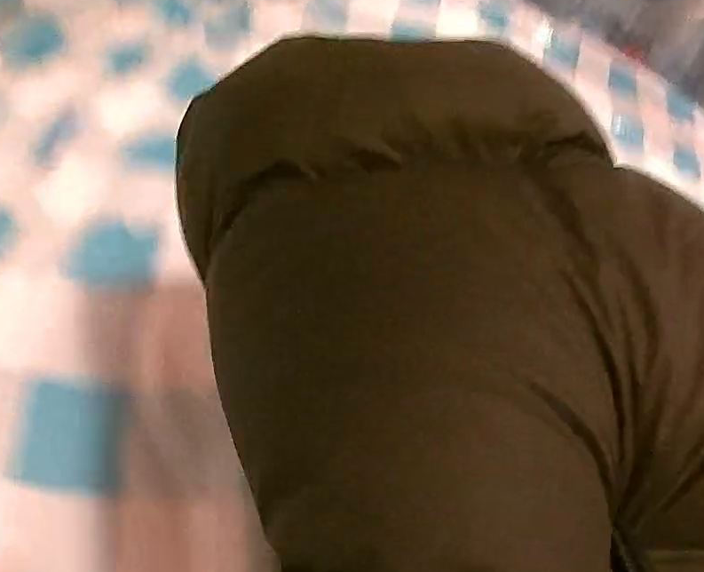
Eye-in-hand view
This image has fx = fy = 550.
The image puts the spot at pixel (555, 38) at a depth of 79 centimeters.
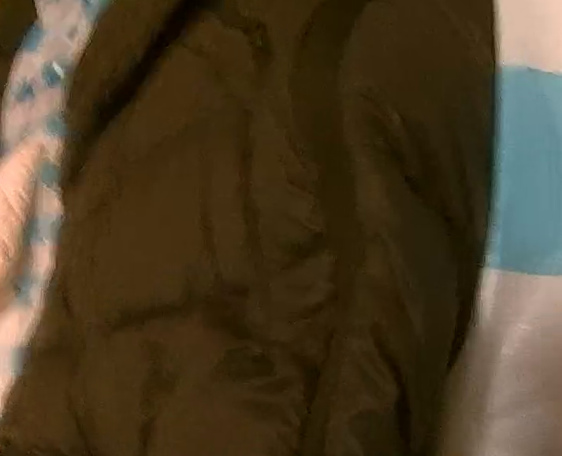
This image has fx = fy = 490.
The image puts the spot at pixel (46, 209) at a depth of 76 centimeters.
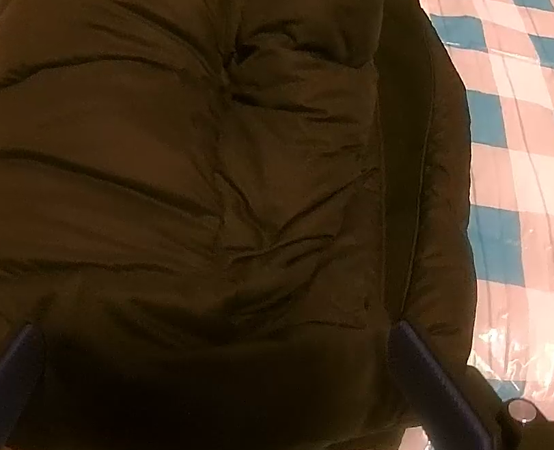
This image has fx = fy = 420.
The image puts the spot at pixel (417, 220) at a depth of 18 centimeters.
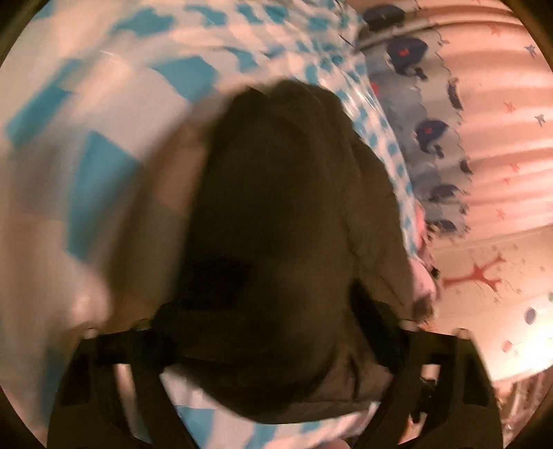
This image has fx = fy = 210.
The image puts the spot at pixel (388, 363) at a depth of 6 centimeters.
